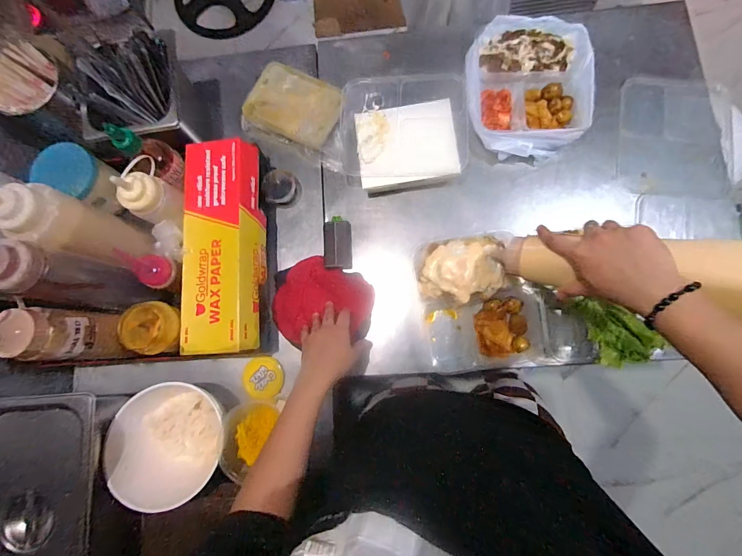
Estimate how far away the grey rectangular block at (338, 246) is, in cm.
63.5
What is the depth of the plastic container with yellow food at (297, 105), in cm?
66.8
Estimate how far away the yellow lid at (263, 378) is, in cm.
61.0
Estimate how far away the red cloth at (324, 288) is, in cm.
61.8
